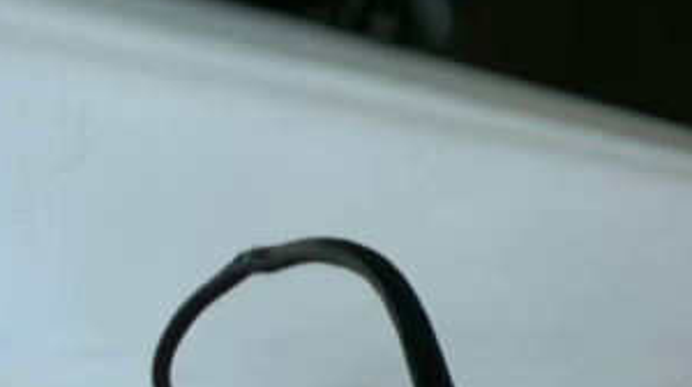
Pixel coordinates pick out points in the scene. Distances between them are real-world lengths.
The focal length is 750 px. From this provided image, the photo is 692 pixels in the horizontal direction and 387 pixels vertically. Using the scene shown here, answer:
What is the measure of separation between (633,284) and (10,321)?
584 mm

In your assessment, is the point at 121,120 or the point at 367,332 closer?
the point at 121,120

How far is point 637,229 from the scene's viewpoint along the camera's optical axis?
2.324ft

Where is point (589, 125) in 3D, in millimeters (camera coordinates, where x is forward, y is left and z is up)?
(629, -211, 59)

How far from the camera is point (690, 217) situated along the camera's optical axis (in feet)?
2.420

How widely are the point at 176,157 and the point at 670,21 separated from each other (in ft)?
1.522

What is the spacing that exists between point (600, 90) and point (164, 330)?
43.0 cm

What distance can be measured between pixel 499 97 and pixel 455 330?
229 mm

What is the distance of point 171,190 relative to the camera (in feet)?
1.560

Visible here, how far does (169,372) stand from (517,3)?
0.391 meters

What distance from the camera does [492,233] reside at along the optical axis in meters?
0.623

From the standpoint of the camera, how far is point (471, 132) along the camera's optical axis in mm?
549

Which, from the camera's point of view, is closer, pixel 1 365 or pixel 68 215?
pixel 68 215

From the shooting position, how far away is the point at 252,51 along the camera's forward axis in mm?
460

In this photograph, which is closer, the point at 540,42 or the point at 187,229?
the point at 187,229

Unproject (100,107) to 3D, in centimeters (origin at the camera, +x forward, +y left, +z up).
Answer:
(42.7, 12.8, 4.5)

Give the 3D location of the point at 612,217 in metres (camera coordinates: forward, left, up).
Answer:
(0.679, -0.251, -0.022)

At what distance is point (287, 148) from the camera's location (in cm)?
49.0

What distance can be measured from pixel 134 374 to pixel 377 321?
0.192 m

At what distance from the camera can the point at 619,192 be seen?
0.659m

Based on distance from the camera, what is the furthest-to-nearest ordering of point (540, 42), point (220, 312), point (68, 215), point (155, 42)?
point (540, 42) > point (220, 312) > point (68, 215) > point (155, 42)

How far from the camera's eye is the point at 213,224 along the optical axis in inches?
19.76

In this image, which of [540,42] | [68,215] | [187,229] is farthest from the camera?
[540,42]
